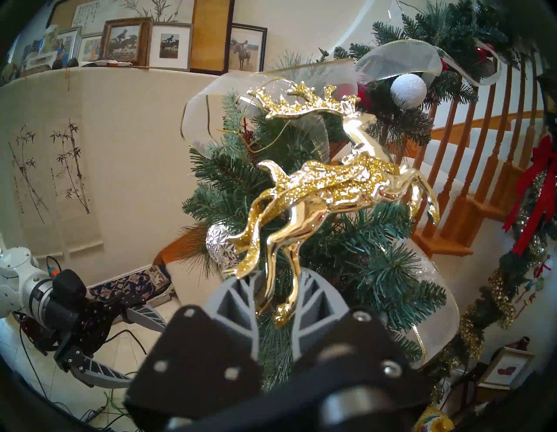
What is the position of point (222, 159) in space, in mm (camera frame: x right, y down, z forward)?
(-59, -61, 236)

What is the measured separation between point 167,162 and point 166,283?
851 millimetres

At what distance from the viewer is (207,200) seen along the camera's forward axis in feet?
0.77

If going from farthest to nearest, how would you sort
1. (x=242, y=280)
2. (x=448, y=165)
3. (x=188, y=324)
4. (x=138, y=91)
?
1. (x=138, y=91)
2. (x=448, y=165)
3. (x=242, y=280)
4. (x=188, y=324)

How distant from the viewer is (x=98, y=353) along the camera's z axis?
1.02 m

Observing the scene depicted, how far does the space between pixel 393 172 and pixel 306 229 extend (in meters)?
0.06

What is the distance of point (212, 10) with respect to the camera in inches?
46.17

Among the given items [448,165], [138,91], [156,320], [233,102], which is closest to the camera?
[233,102]

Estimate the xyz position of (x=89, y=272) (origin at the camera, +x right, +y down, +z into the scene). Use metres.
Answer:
(-1.287, 0.410, 1.280)

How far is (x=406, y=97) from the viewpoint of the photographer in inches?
14.42

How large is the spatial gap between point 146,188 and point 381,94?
4.679 feet

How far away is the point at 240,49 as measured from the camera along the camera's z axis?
4.410 feet

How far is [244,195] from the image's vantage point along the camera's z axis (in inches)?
10.40

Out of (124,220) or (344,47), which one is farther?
(344,47)

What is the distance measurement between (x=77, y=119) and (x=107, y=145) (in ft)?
0.73

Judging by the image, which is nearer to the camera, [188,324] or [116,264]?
[188,324]

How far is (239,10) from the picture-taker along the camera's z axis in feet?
4.08

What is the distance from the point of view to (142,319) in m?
0.27

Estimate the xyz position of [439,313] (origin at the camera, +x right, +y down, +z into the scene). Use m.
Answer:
(0.187, 0.113, 0.210)

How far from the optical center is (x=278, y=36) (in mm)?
1393

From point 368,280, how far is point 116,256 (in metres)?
1.71

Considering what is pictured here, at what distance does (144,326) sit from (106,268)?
1504 millimetres

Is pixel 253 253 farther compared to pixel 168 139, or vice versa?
pixel 168 139
